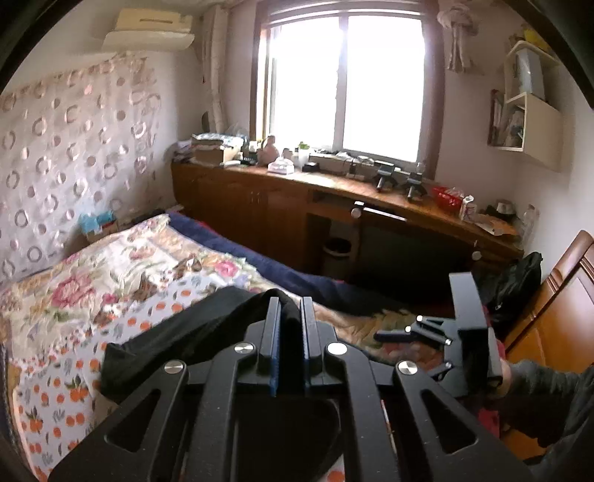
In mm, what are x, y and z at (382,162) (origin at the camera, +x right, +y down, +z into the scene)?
(607, -585, 1376)

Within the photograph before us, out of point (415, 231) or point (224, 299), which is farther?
point (415, 231)

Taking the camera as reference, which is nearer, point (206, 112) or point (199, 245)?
point (199, 245)

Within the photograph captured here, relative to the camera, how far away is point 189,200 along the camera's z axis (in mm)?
1913

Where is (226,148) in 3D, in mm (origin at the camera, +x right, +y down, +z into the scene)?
(-490, -768, 1567)

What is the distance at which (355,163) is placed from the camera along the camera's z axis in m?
1.411

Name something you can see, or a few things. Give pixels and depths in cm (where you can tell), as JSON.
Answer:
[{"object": "bed", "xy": [111, 274], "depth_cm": 79.6}, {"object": "long wooden desk", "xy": [334, 193], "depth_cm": 122.4}, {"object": "wooden wardrobe", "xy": [557, 315]}]

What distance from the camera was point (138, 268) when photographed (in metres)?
0.858

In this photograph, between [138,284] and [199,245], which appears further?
[199,245]

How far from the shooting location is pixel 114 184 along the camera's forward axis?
1446 mm

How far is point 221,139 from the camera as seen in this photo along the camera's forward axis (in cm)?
152.0

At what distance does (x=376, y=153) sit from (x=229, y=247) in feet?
3.942

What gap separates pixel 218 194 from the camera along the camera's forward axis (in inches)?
66.38

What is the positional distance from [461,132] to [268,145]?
1346 mm

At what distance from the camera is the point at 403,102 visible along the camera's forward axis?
46.92 inches

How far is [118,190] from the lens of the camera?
1498 mm

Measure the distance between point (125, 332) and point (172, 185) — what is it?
6.633 feet

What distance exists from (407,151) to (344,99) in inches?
23.21
